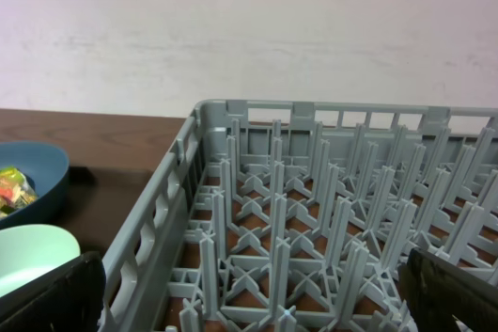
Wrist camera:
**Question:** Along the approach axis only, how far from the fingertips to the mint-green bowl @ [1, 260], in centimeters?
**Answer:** Still 13.7 cm.

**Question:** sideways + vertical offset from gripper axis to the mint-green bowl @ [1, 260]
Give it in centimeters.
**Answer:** Go 22.2 cm to the left and 12.0 cm down.

